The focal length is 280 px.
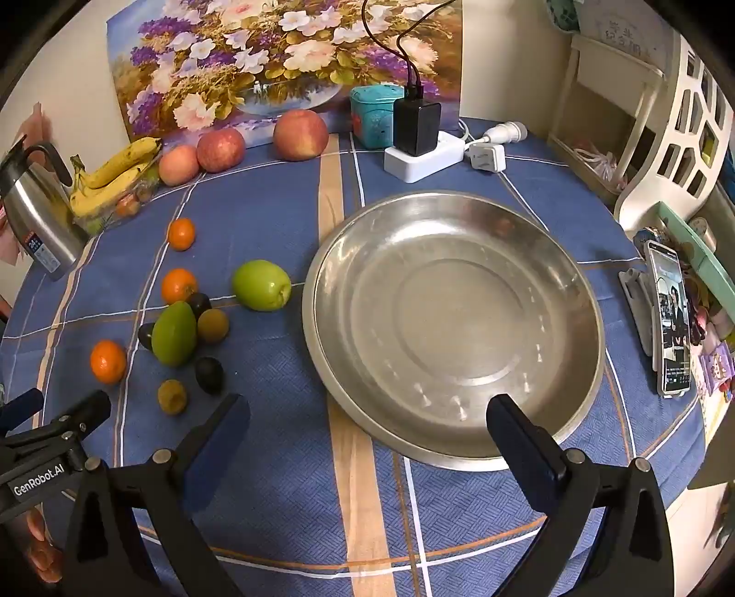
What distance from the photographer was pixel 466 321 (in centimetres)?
21.0

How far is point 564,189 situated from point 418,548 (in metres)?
0.463

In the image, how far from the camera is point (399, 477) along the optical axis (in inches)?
6.04

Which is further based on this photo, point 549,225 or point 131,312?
point 549,225

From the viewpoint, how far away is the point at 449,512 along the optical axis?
13.8 cm

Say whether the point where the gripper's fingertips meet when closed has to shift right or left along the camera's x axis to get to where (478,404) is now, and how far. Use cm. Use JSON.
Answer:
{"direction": "right", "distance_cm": 7.6}

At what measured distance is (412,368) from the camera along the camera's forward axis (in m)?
0.192

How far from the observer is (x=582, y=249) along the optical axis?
25.0cm

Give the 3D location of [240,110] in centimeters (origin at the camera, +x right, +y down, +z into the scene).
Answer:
(-20.1, -32.6, 32.6)

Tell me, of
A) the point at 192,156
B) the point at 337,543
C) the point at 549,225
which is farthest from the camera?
the point at 192,156

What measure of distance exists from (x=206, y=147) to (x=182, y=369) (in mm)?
319

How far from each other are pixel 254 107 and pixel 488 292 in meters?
0.429

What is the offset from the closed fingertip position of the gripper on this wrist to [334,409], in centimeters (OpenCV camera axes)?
(-2.2, 2.6, 4.9)

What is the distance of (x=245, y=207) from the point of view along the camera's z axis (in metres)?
0.286

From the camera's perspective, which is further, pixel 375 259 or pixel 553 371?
pixel 375 259

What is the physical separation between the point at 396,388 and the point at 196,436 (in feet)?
0.445

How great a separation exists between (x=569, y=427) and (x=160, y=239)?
441mm

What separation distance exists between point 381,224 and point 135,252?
315 millimetres

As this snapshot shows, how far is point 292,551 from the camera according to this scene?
0.412 feet

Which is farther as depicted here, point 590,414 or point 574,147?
point 574,147

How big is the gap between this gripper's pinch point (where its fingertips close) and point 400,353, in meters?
0.073

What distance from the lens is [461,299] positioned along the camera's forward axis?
0.723 feet

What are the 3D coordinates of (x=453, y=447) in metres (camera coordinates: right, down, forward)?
(0.050, 0.076, 0.144)

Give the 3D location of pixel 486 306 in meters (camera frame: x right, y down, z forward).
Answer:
(0.098, -0.007, 0.216)

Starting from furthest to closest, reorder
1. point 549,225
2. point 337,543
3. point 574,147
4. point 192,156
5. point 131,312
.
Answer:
1. point 574,147
2. point 192,156
3. point 549,225
4. point 131,312
5. point 337,543

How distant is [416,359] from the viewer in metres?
0.195

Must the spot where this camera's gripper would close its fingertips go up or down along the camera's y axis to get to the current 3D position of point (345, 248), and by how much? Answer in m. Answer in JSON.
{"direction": "up", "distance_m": 0.090}
